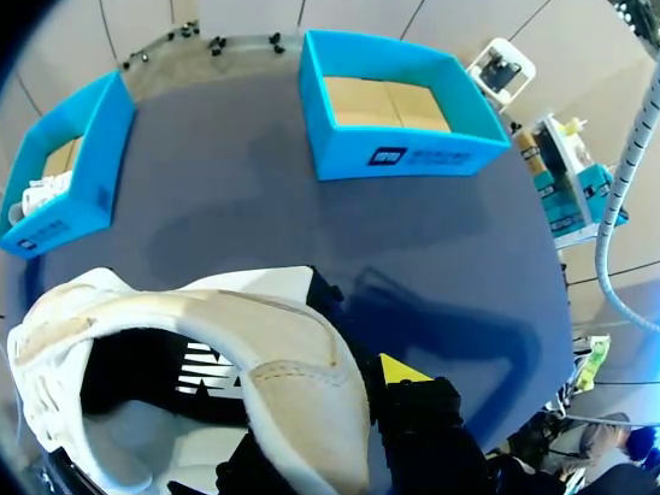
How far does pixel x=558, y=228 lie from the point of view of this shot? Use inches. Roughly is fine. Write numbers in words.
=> forty-one inches
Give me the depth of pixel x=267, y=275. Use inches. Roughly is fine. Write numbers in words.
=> five inches
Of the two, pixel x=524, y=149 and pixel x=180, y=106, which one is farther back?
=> pixel x=524, y=149
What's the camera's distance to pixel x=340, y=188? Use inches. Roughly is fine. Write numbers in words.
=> seventeen inches
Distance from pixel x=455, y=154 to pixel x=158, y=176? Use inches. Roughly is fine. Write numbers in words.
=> twenty-two inches
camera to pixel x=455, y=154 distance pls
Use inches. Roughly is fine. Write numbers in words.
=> sixteen inches
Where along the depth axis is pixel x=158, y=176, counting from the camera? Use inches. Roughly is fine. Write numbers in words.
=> fifteen inches
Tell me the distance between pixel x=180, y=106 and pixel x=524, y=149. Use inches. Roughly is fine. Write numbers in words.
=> sixty-seven inches
